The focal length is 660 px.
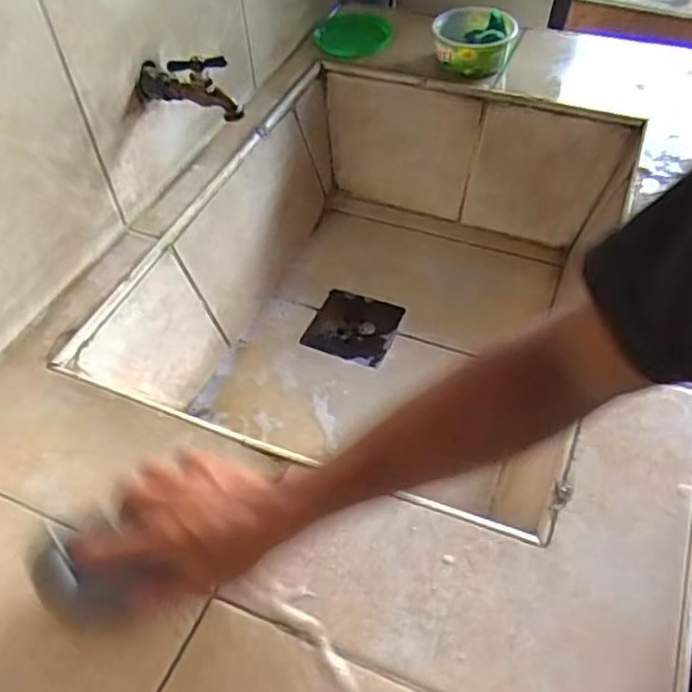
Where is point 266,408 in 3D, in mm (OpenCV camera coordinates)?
(-94, 74, 775)

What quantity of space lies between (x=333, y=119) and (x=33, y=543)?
0.759 meters

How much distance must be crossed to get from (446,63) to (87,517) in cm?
74.7

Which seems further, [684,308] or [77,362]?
[77,362]

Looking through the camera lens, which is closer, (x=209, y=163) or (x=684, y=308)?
(x=684, y=308)

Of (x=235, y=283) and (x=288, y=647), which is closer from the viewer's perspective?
(x=288, y=647)

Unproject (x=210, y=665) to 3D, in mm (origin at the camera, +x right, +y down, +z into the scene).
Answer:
(-88, 209, 437)

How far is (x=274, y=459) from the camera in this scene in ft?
1.753

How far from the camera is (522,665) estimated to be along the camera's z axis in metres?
0.425

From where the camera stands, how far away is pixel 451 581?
1.520 feet

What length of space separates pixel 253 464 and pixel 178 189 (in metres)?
0.396

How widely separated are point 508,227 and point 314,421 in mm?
414

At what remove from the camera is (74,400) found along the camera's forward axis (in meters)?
0.581

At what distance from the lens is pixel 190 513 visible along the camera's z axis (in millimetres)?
433

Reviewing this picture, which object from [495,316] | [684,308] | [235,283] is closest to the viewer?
[684,308]

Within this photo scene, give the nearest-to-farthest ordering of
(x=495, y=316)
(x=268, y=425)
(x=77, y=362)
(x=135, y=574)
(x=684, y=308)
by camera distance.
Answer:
(x=684, y=308) → (x=135, y=574) → (x=77, y=362) → (x=268, y=425) → (x=495, y=316)

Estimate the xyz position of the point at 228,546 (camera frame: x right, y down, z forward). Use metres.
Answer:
(-0.075, 0.127, 0.423)

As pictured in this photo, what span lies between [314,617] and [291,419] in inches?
13.06

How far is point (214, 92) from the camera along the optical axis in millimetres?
663

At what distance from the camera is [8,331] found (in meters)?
0.623

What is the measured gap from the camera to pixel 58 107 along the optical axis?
0.593 metres

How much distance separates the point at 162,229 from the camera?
73.0 cm

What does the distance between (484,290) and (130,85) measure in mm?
539
